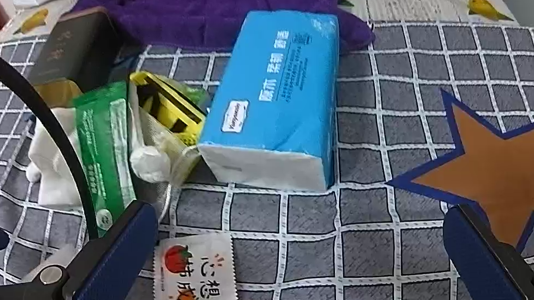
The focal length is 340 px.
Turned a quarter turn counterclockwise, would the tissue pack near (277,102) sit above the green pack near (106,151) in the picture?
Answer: yes
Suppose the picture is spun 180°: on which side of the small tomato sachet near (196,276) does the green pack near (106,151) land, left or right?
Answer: right
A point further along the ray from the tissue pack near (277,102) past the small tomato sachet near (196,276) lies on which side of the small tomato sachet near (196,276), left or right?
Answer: left
